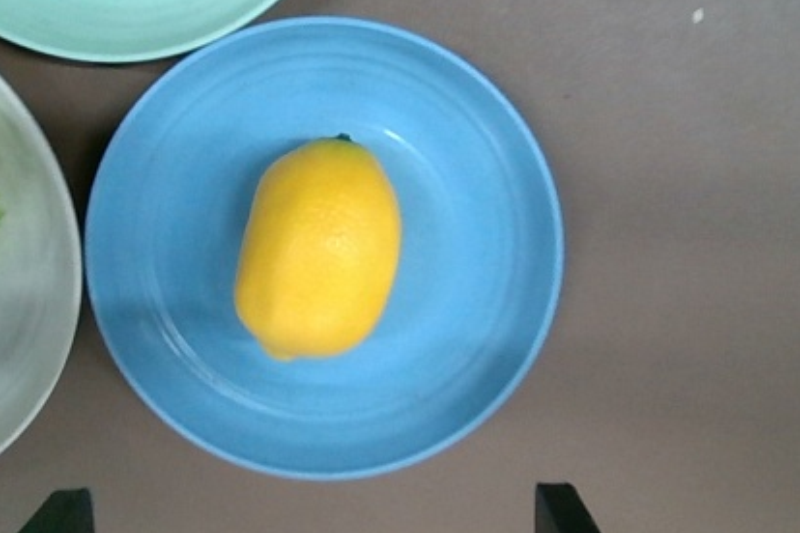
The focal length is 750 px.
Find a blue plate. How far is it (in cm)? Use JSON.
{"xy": [493, 319], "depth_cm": 33.5}
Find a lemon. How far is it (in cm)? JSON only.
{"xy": [317, 244], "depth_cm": 27.5}
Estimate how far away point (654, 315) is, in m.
0.35
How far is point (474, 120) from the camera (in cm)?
31.6
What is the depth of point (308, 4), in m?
0.32
